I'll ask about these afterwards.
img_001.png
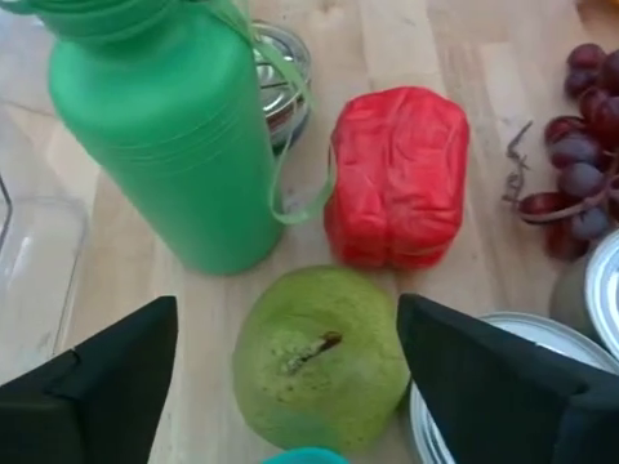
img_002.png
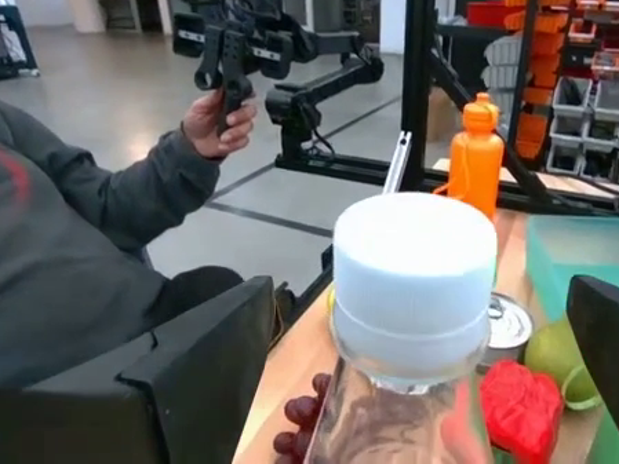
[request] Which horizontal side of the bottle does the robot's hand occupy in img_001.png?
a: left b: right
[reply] b
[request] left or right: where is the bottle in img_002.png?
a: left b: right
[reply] b
